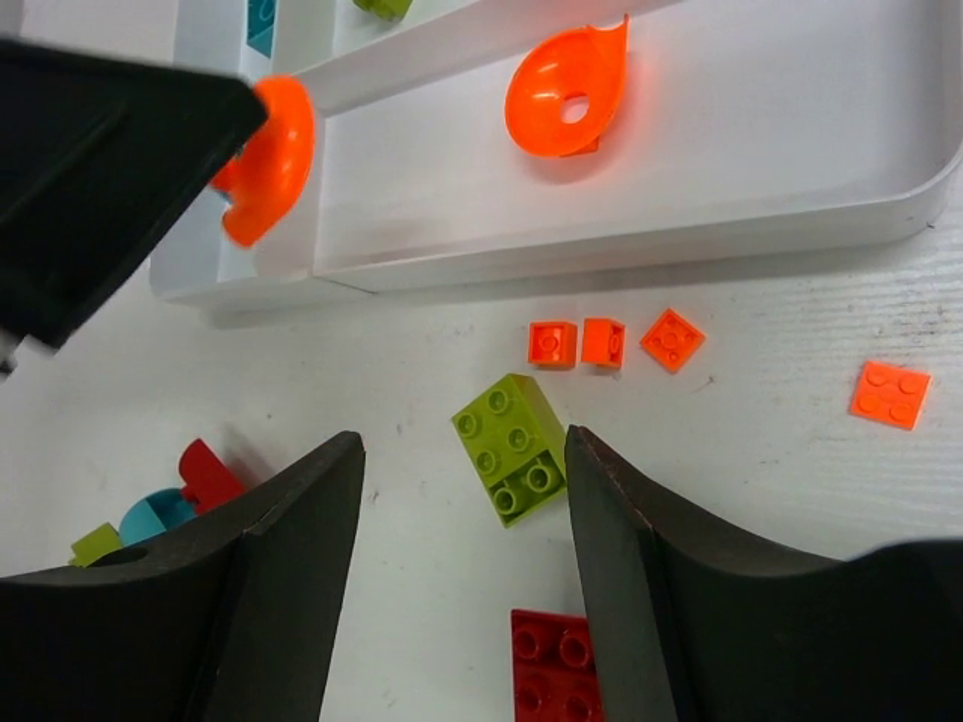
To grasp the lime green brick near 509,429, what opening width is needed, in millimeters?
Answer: Roughly 34 mm.
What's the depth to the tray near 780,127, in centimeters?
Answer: Close to 19.1 cm.
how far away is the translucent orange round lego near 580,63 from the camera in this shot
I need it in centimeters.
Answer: Estimated at 21.6 cm.
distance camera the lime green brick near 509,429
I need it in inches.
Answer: Approximately 8.4 in.
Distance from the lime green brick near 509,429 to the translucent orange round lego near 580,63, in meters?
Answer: 0.135 m
